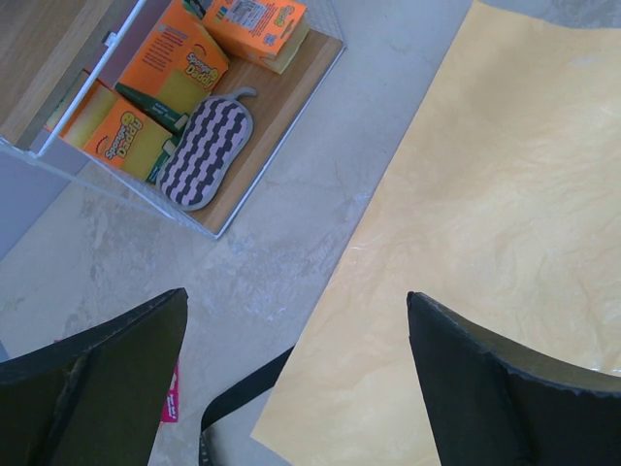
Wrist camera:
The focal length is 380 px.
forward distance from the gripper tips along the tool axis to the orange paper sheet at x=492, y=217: 8 inches
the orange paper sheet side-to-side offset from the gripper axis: right 8 inches
